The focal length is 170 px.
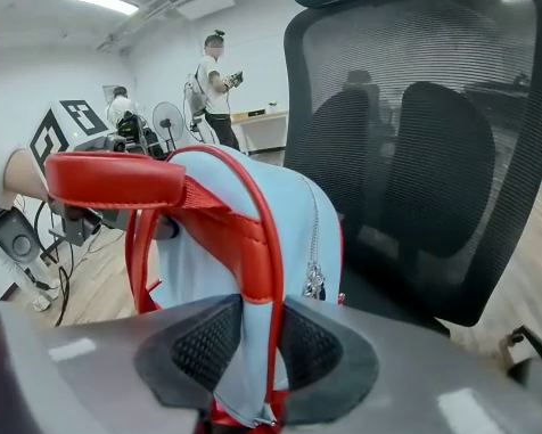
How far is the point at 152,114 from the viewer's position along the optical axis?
2700 mm

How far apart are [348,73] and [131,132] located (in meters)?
2.56

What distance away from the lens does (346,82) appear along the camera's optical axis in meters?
0.26

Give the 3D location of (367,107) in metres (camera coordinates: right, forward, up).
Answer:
(0.174, 0.252, 0.192)

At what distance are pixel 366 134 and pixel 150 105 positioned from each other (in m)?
4.04

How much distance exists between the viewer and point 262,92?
7.905 feet

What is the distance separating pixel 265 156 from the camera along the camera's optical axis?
3.18m

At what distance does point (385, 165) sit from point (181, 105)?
3.57 m

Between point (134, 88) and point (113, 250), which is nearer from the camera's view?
point (113, 250)

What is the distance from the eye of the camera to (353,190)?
338mm

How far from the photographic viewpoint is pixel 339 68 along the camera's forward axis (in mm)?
252

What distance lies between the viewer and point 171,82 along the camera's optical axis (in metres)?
2.34

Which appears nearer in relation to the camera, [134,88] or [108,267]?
[108,267]

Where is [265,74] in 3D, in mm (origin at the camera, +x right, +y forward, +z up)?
(-54, 2235, 2262)

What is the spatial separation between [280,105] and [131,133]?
2.28 m

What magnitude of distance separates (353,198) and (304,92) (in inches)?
9.98

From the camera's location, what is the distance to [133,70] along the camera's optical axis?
6.992 ft

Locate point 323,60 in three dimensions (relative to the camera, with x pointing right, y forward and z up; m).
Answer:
(0.112, 0.263, 0.311)

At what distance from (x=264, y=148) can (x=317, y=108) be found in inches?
116.78

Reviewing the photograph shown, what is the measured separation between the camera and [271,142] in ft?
9.80
